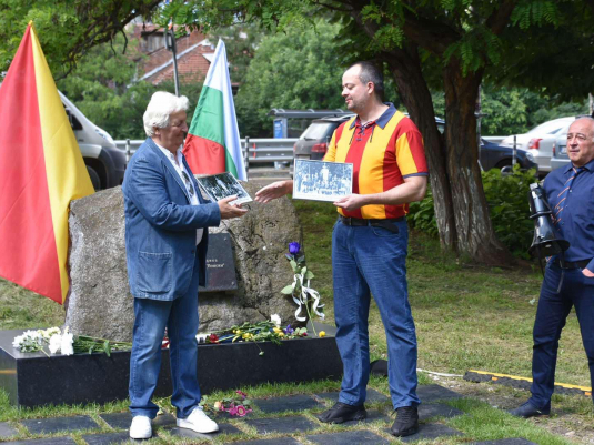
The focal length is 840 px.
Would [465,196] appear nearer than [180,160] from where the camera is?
No

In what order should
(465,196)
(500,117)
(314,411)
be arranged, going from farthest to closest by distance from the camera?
1. (500,117)
2. (465,196)
3. (314,411)

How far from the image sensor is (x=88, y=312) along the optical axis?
5475mm

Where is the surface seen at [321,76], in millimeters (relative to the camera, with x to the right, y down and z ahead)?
(1204, -7220, 41553)

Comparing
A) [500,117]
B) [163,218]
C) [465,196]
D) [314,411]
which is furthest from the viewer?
[500,117]

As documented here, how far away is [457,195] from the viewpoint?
11.3m

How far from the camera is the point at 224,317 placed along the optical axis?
19.1ft

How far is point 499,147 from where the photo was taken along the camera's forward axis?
2321cm

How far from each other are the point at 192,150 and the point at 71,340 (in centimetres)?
359

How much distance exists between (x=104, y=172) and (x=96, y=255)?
8.53 metres

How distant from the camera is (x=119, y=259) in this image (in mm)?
5578

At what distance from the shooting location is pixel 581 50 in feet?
37.9

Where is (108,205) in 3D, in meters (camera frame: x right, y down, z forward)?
(-1.26, -0.11, 5.66)

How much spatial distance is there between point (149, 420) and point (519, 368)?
3.10 meters

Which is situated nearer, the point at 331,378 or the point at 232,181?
the point at 232,181

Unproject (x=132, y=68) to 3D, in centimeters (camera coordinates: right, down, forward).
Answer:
(-665, -624, 3419)

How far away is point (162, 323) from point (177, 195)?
2.26 ft

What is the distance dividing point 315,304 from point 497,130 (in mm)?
36870

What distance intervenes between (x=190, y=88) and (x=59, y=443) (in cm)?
3647

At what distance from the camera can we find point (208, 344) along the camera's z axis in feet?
18.0

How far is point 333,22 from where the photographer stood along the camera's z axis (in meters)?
11.6

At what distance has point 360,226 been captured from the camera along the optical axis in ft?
15.5

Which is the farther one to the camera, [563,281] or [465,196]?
[465,196]
